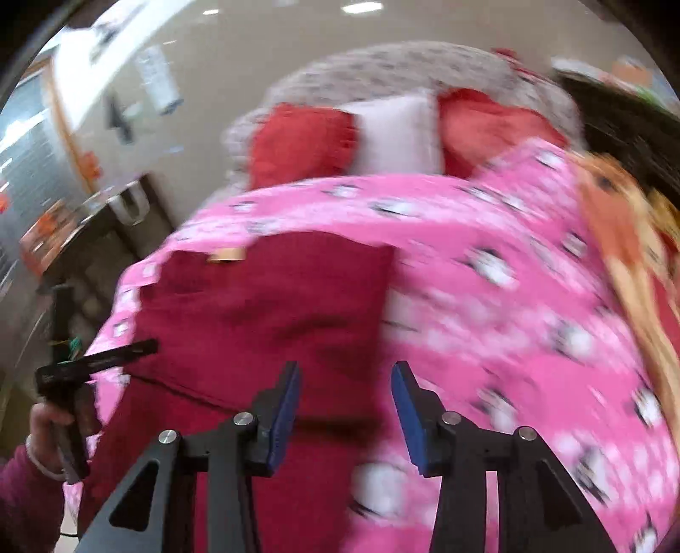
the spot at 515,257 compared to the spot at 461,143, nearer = the spot at 515,257
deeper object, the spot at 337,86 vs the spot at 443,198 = the spot at 337,86
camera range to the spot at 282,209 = 39cm
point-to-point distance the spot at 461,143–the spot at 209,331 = 74cm
